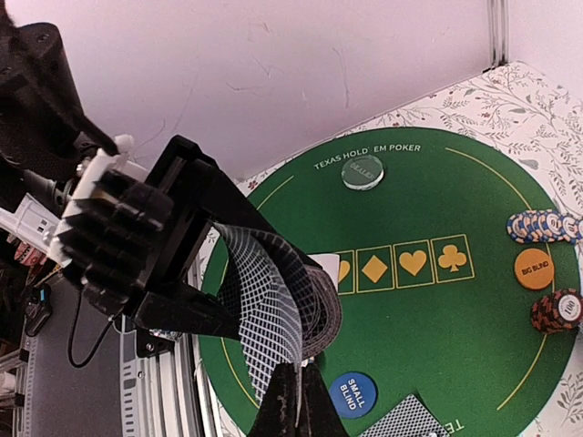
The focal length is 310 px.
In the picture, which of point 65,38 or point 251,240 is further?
point 65,38

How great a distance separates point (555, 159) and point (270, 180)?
17.33 inches

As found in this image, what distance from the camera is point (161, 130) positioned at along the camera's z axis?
0.49 meters

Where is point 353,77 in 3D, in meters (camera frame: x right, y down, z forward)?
(0.107, -0.244, 0.502)

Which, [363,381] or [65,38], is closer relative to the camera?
[363,381]

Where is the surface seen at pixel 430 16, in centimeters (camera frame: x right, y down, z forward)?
(24.3, -35.3, 43.3)

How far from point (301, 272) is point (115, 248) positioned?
0.08 meters

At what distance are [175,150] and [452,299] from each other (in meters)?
0.29

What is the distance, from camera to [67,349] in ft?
1.51

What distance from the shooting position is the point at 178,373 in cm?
35.7

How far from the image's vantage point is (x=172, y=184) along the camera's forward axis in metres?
0.15

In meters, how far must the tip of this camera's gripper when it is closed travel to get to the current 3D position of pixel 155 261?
0.08

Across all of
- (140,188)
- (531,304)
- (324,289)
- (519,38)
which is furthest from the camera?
(519,38)

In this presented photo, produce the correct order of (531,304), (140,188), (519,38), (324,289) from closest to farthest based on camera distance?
(140,188)
(324,289)
(531,304)
(519,38)

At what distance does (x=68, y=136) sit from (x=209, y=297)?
4.91 inches

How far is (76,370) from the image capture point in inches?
16.60

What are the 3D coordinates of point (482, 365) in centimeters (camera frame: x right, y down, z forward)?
(18.3, 14.4, 23.8)

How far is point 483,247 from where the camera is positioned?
12.00 inches

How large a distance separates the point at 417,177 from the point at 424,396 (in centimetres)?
27.2

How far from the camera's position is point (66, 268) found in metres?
0.06

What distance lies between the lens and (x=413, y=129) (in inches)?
17.59

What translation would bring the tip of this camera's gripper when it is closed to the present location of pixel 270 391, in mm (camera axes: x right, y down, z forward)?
(-8, -5, -18)

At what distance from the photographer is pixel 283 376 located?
8.2 cm

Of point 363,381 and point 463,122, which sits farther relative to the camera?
point 463,122

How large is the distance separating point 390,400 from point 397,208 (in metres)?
0.23

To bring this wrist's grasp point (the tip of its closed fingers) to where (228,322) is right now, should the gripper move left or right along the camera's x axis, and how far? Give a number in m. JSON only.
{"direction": "left", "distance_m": 0.033}

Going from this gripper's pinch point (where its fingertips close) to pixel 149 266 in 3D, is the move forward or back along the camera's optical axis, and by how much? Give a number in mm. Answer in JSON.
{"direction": "forward", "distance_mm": 40}
